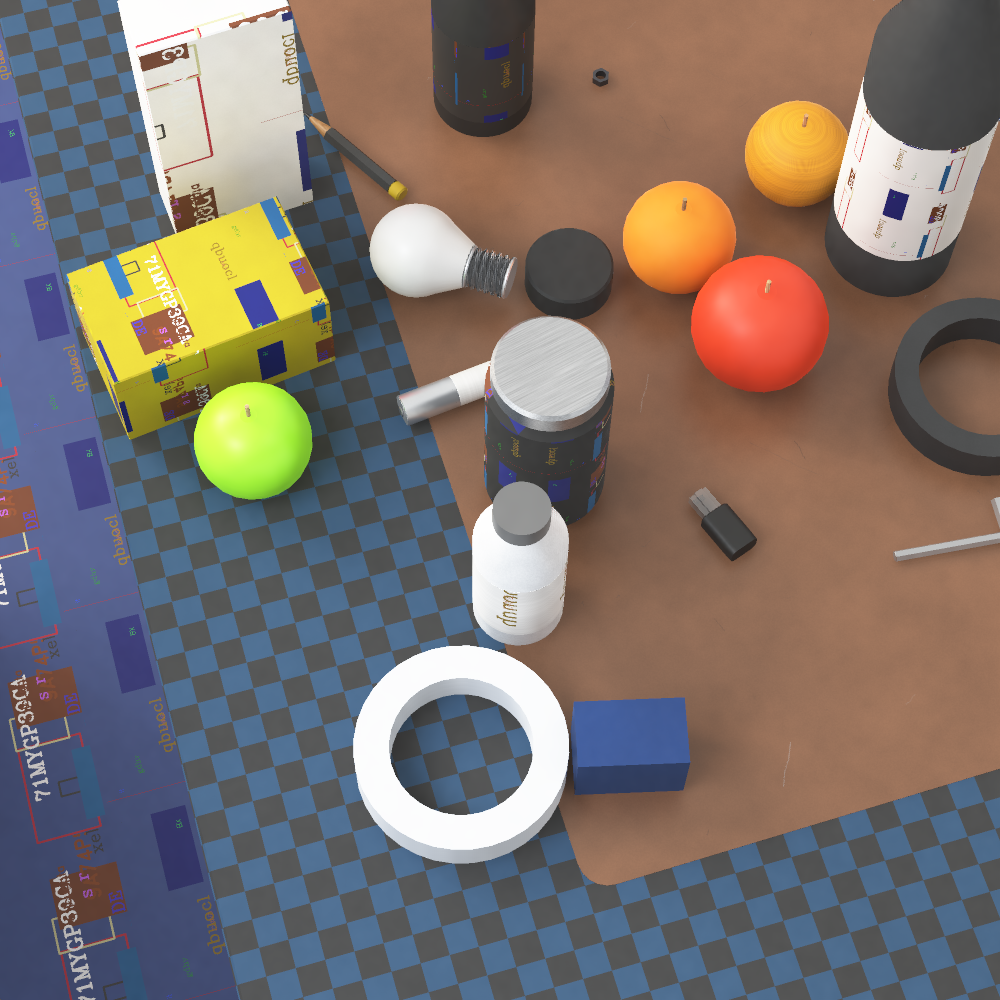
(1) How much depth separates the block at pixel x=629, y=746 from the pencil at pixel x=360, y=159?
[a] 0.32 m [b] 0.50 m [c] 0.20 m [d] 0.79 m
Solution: [c] 0.20 m
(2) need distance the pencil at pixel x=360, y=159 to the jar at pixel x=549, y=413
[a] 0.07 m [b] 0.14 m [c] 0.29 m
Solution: [c] 0.29 m
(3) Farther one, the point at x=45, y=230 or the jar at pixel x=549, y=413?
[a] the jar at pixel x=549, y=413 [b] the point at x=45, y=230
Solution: [b] the point at x=45, y=230
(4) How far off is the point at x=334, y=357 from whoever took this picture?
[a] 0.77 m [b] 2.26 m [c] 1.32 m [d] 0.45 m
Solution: [c] 1.32 m
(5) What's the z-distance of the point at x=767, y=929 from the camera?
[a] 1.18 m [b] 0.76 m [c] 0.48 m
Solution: [a] 1.18 m
